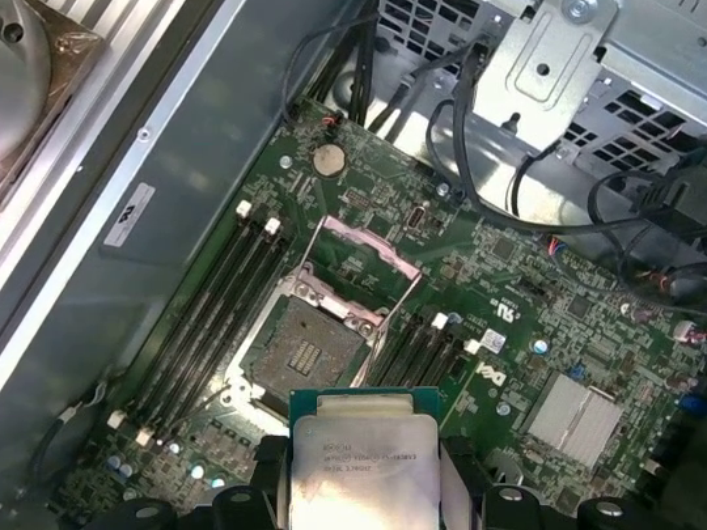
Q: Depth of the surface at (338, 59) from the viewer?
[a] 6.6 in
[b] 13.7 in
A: [b]
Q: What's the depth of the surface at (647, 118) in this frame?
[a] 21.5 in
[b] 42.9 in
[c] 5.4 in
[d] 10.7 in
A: [d]
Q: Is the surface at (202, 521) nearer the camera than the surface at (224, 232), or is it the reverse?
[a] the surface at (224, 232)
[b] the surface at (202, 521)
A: [b]
